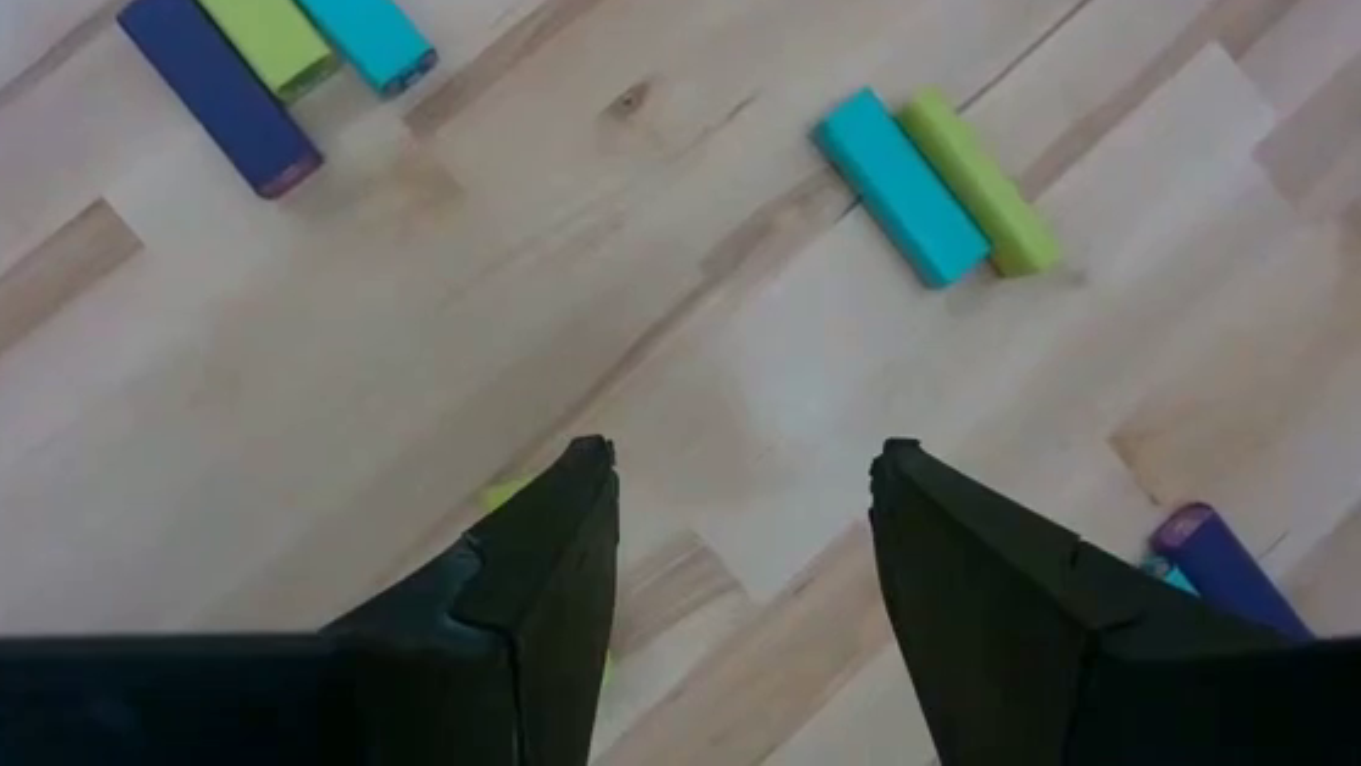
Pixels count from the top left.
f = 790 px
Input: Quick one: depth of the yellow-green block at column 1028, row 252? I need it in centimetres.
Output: Somewhere near 28 cm.
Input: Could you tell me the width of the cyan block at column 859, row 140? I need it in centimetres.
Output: Just about 3 cm.
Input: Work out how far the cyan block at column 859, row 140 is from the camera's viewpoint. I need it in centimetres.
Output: Its depth is about 28 cm.
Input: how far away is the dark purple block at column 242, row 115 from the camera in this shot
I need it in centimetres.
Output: Somewhere near 26 cm.
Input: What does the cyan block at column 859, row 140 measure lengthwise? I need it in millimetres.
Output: It's 76 mm long.
